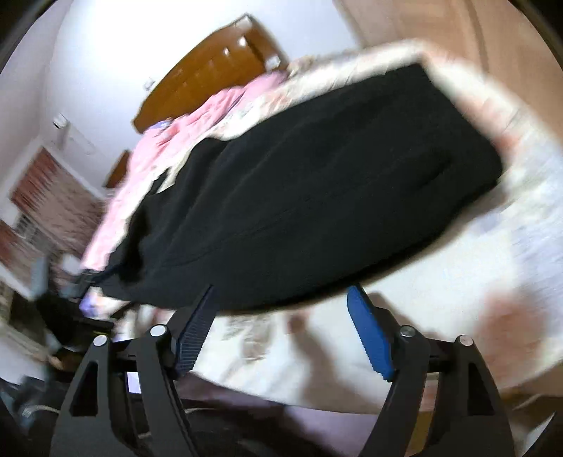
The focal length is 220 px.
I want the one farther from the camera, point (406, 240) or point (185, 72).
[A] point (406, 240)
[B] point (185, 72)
B

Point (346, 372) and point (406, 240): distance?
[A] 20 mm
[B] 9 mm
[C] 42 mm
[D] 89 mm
D

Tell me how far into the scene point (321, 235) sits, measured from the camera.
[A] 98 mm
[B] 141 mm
B

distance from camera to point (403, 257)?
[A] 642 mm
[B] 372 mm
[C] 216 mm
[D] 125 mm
D

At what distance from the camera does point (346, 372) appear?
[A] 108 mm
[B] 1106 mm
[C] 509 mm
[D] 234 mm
A

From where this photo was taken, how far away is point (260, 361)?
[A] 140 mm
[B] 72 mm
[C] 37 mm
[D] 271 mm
A

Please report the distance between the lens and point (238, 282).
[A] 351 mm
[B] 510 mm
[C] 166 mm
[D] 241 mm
C

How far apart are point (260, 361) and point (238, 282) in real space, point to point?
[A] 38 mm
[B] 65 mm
B

